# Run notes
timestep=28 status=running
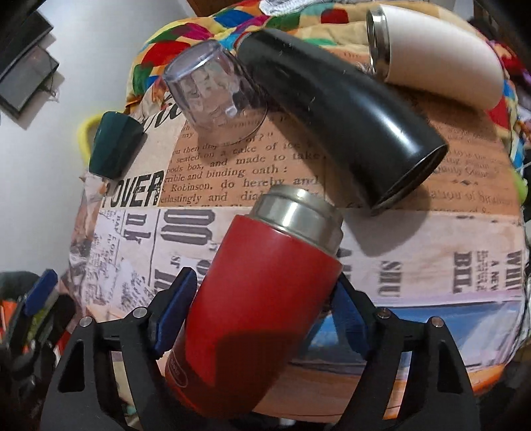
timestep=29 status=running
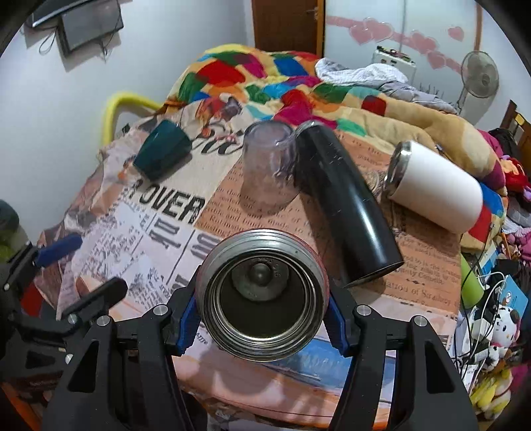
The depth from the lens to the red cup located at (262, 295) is 11 cm.
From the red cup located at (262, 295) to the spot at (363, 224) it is 11 cm.
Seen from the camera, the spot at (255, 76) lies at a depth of 64 cm.
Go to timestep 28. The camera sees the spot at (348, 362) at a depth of 10 cm.
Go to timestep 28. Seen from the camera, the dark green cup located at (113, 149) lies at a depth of 21 cm.
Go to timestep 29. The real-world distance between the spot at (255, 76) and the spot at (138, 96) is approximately 91 cm.
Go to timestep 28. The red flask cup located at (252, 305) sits 8 cm from the camera.
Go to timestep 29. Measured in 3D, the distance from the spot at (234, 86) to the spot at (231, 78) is 5 cm.
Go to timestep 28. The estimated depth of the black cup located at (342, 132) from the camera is 9 cm.
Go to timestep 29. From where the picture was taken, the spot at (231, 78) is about 58 cm away.
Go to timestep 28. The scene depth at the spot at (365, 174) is 8 cm.
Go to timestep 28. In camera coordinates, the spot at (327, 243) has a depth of 9 cm.
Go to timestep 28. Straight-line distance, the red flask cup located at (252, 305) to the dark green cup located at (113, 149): 27 cm.
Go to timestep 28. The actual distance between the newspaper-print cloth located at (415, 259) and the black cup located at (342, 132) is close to 9 cm.
